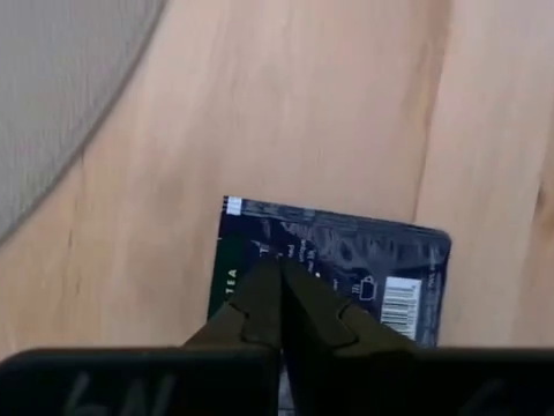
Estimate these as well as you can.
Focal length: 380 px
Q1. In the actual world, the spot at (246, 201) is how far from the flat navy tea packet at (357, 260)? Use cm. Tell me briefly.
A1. roughly 3.7 centimeters

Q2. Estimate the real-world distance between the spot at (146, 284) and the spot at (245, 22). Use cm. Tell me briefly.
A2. It's about 8.3 centimeters.

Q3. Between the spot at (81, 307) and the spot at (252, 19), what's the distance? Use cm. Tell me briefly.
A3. I'd say 9.8 centimeters.

